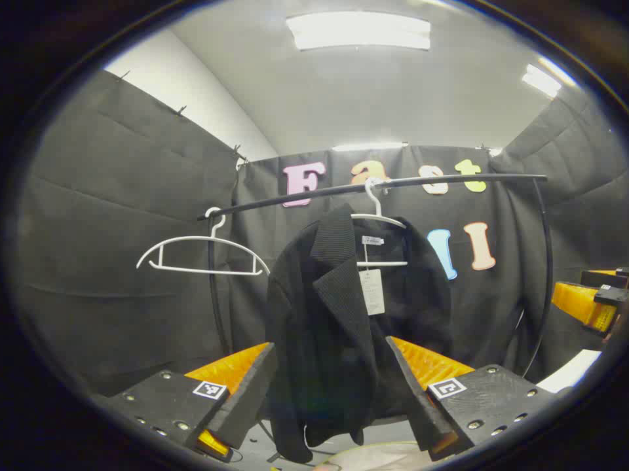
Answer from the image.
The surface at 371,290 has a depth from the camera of 36.4cm.
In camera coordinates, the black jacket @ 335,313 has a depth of 22.8cm.
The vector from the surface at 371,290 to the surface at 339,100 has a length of 259.3cm.
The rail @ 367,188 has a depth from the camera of 39.4cm.
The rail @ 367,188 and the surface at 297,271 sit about 23.3cm from each other.
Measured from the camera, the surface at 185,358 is 65.7cm away.
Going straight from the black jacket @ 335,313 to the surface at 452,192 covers 110.3cm.
